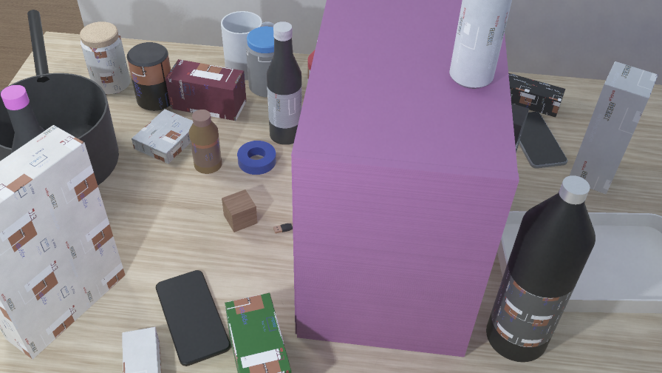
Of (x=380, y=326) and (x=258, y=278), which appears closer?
(x=380, y=326)

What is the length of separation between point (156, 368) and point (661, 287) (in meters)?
0.756

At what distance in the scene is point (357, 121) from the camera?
791mm

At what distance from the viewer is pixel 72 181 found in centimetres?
88.5

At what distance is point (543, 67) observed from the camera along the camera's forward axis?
1.661 metres

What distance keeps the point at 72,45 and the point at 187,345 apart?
795 mm

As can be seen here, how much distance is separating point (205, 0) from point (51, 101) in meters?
0.510

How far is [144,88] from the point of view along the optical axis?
51.02 inches

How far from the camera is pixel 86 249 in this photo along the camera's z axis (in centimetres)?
96.5

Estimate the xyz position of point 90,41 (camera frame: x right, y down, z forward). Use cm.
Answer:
(-43.8, -26.3, 127.9)

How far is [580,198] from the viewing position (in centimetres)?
78.6

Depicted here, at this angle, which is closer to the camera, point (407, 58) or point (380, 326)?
point (407, 58)

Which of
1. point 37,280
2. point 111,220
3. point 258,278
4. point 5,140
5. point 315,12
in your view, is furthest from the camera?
point 315,12

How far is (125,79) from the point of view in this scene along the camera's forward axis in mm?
1363

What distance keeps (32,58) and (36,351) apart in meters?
0.712

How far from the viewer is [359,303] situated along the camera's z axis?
0.924 m

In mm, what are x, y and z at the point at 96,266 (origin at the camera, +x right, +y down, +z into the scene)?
(-334, 113, 1000)

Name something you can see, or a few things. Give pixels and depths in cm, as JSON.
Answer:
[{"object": "block", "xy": [239, 210], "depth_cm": 111.2}, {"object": "jar", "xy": [105, 56], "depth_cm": 130.0}, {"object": "phone", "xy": [540, 143], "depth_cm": 128.9}]
